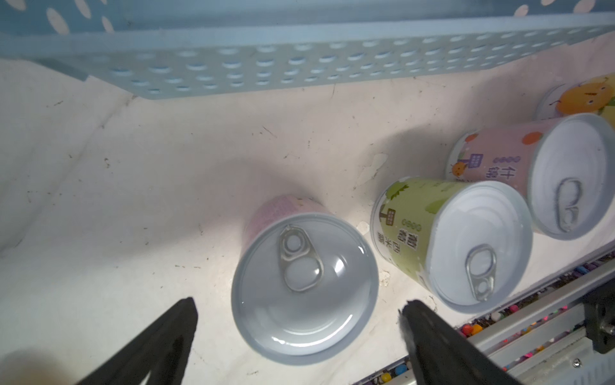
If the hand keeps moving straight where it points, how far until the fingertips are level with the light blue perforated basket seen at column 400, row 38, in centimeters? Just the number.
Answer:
3.5
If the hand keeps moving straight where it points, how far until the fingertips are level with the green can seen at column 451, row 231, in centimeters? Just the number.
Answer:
3.7
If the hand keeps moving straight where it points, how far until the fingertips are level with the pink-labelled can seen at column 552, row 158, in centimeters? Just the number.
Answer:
6.3
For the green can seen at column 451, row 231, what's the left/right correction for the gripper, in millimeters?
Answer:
85 to the right
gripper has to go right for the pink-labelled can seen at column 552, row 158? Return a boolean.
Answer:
true
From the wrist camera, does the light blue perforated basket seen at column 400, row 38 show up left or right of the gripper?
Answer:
right
